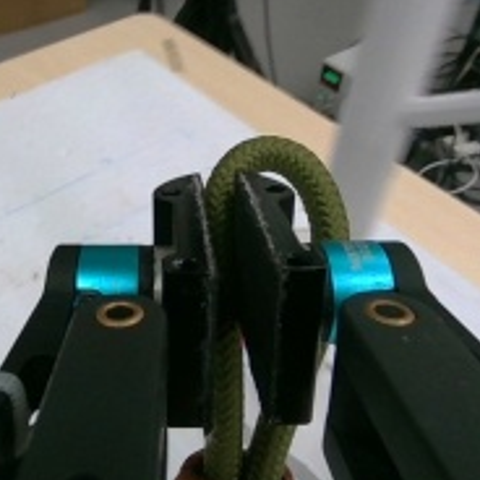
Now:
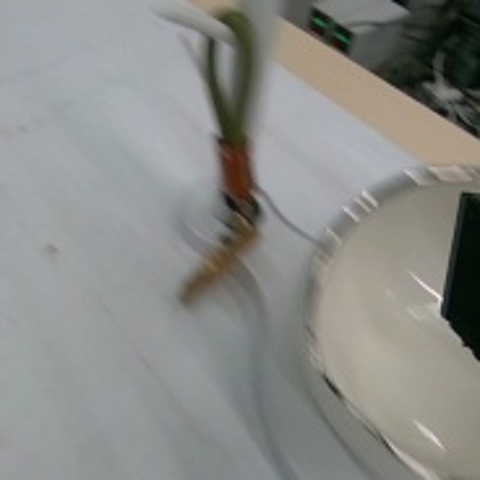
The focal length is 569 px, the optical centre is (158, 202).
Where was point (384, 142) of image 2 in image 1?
[461, 281]
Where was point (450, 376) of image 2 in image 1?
out of view
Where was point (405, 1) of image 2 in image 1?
hidden
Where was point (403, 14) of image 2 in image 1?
hidden
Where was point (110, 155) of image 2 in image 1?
hidden
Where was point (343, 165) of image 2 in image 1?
hidden
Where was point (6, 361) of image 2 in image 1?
out of view
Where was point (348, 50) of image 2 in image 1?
hidden
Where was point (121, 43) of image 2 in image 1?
[143, 155]
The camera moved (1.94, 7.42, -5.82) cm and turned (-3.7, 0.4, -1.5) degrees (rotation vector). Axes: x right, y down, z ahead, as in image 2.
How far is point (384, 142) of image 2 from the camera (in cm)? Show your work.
Match in image 1: (461, 281)
Lens distortion: small
Corrected for the turn = (461, 281) rotated by (3.7, -0.4, 1.5) degrees = (452, 251)
Disparity in y = 251 - 142 = 109 px
Pixels from centre = 251 - 202 = 49 px
Depth = (focal length · move down - pixels from centre · move ahead) / disparity = (569 · 7.42 - 49 · (-5.82)) / 109 = (4221.98 - (-285.18)) / 109 = 4507.16 / 109 = 41.4 cm
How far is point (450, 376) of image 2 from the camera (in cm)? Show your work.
Match in image 1: out of view, so can't triangulate
Depth by eye ≈ 24.5 cm
